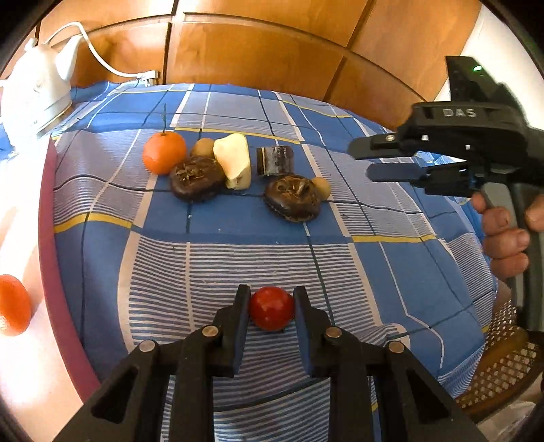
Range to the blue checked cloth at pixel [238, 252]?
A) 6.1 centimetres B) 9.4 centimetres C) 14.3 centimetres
C
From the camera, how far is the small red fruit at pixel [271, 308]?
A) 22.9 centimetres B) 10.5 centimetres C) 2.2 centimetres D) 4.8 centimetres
B
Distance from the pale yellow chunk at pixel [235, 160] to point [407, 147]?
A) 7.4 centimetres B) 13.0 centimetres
B
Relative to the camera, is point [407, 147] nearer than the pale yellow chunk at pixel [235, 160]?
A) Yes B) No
A
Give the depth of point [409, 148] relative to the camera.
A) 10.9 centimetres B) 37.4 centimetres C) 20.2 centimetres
A
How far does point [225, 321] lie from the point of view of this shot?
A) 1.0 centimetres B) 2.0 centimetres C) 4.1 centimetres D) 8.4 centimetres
D
